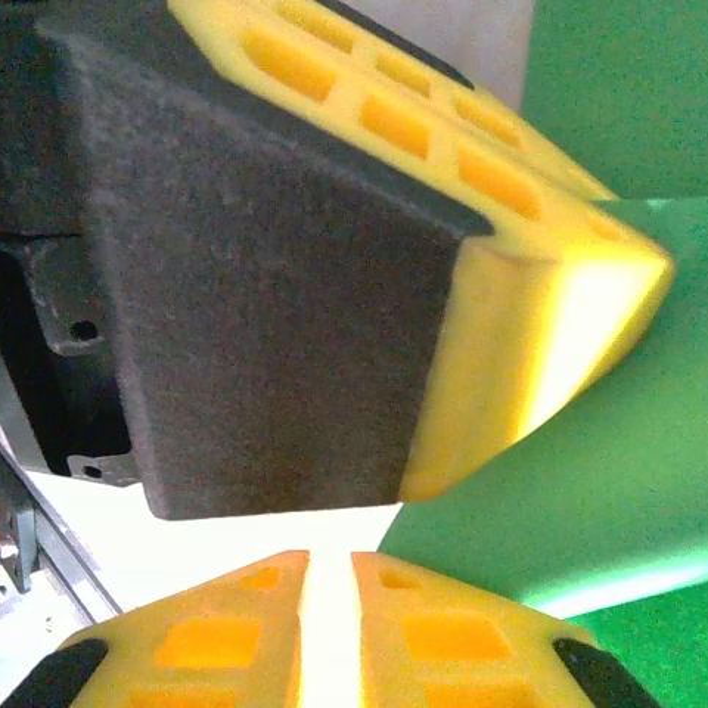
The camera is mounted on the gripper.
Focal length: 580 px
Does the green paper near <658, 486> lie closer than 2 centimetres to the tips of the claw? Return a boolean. False
